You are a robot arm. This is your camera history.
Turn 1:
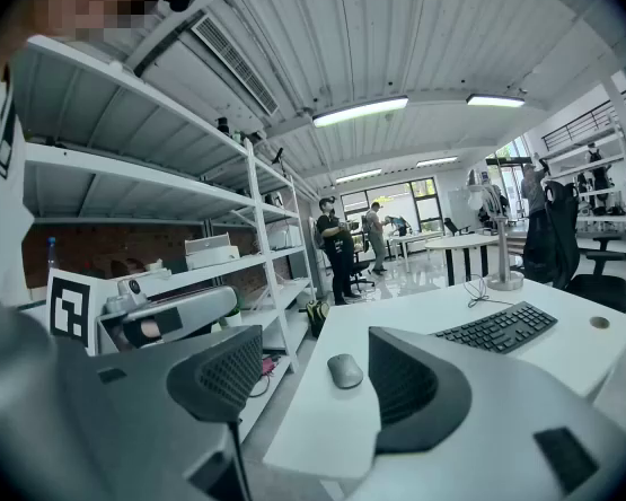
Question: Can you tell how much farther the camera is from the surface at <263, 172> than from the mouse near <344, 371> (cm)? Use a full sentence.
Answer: Along the optical axis, the surface at <263, 172> is offset behind the mouse near <344, 371> by 127.9 centimeters.

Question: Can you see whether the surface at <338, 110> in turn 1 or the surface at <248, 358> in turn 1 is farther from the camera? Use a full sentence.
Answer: Of the surface at <338, 110> in turn 1 and the surface at <248, 358> in turn 1, the camera is farther from the surface at <338, 110> in turn 1.

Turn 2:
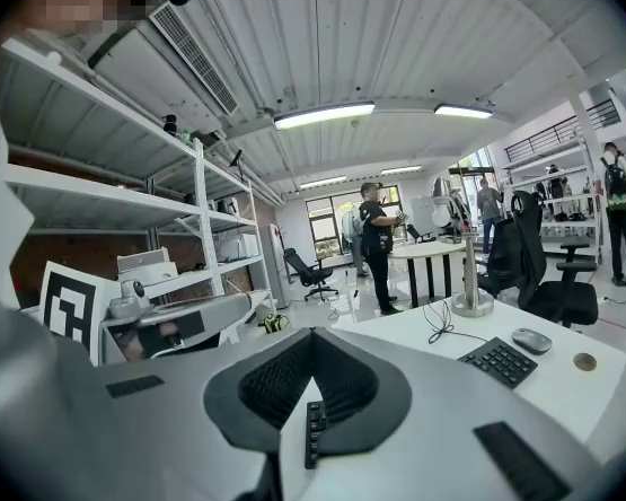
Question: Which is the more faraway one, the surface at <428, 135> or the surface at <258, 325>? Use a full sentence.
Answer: Of the surface at <428, 135> and the surface at <258, 325>, the one sitting further away is the surface at <428, 135>.

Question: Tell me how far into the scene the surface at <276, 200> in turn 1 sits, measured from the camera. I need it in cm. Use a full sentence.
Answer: In camera coordinates, the surface at <276, 200> in turn 1 has a depth of 181.9 centimeters.

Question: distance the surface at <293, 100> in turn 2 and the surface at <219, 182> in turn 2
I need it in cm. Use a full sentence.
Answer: The straight-line distance between the surface at <293, 100> in turn 2 and the surface at <219, 182> in turn 2 is 148.8 centimeters.

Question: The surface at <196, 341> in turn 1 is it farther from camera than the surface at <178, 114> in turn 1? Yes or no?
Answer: no

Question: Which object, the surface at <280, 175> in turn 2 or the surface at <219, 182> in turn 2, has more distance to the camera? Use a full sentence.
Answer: Of the surface at <280, 175> in turn 2 and the surface at <219, 182> in turn 2, the more remote from the camera is the surface at <280, 175> in turn 2.

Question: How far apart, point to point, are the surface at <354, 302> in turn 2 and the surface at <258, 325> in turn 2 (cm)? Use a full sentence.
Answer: The vector from the surface at <354, 302> in turn 2 to the surface at <258, 325> in turn 2 has a length of 148.4 centimeters.

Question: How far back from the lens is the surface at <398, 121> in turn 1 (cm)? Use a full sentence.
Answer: The photo places the surface at <398, 121> in turn 1 at a depth of 246.8 centimeters.

